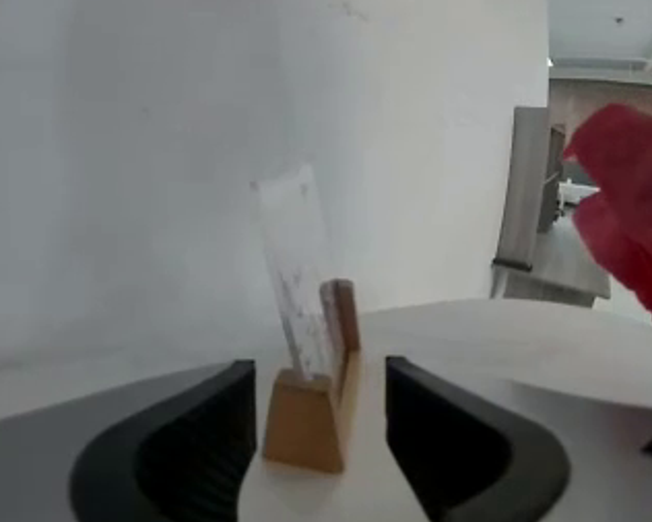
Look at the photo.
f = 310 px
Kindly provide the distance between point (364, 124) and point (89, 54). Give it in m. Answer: about 0.321 meters
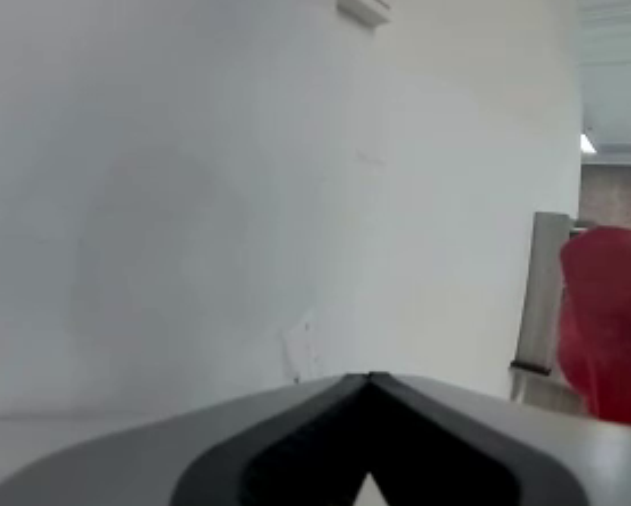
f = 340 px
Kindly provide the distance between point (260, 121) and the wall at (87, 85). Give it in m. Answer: about 0.194 meters
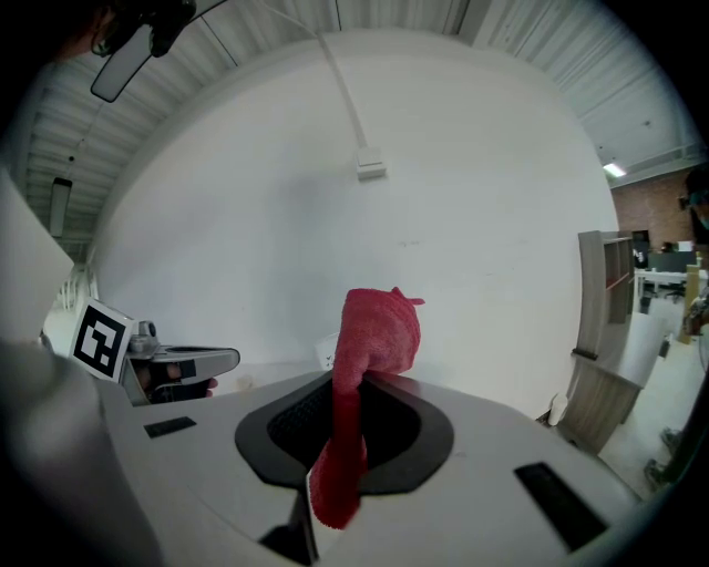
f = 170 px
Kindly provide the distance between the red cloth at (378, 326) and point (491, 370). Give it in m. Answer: about 0.655 meters
